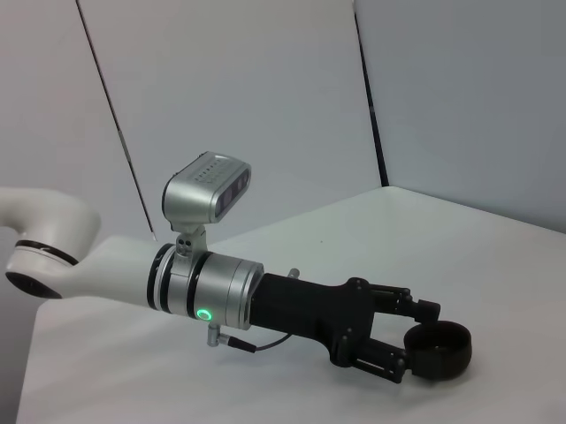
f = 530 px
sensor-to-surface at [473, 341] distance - 0.460 m
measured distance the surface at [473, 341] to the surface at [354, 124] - 0.506 m
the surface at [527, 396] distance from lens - 0.383 m
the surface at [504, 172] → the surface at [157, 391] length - 0.484 m
